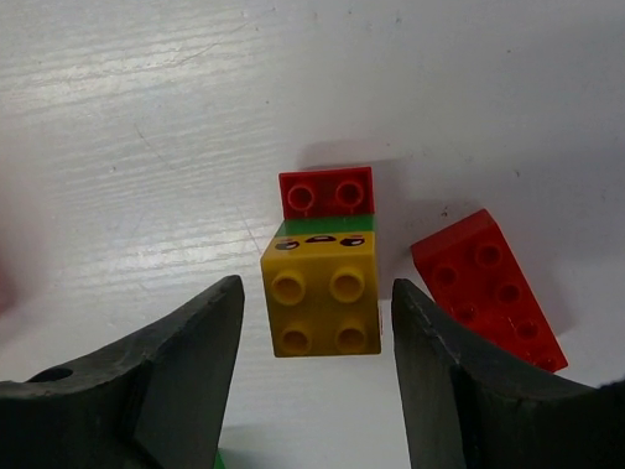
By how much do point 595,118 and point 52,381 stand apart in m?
0.175

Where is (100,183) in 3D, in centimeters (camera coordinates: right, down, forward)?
(-8.3, -2.0, 19.3)

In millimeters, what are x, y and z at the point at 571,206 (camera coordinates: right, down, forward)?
(95, -10, 173)

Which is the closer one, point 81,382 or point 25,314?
point 81,382

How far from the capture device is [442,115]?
16.9 cm

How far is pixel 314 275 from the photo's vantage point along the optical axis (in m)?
0.135

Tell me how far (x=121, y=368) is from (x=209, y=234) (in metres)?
0.115

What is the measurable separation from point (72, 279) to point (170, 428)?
143 millimetres

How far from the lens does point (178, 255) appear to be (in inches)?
7.84

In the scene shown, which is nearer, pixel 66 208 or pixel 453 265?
pixel 453 265

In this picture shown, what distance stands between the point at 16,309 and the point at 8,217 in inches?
1.69

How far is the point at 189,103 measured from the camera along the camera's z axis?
17.9 centimetres

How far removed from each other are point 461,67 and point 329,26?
0.047 m

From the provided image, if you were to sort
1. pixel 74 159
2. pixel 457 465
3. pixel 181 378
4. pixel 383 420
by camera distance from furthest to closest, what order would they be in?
1. pixel 383 420
2. pixel 74 159
3. pixel 181 378
4. pixel 457 465

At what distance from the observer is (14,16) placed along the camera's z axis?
0.177m

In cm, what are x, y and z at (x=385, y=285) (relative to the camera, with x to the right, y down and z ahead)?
(2.9, 2.0, 19.2)

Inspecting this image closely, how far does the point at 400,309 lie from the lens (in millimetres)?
126

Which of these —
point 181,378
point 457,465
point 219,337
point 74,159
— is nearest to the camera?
point 457,465

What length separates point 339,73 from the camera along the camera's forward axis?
0.554 ft

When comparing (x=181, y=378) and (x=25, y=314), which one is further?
(x=25, y=314)

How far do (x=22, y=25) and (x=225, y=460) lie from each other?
200 millimetres

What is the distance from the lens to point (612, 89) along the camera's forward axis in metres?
0.159

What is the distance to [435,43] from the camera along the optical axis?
0.162m
